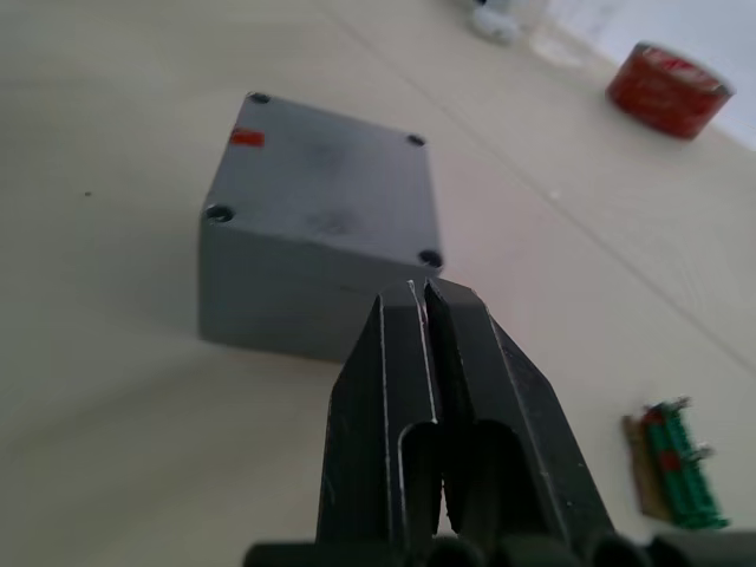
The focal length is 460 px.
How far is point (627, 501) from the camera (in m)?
0.187
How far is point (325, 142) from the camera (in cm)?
17.7
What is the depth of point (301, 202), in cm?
14.7
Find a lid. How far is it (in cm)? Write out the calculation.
Pixel: (325, 177)
Opposite edges: (223, 154), (434, 210)
Span in pixels = sqrt((434 - 223)**2 + (210 - 154)**2) = 218 px
Actual span ~ 7.5 cm
Distance from the camera = focal length * actual span / span in pixels = 460 * 7.5 / 218 = 15.8 cm
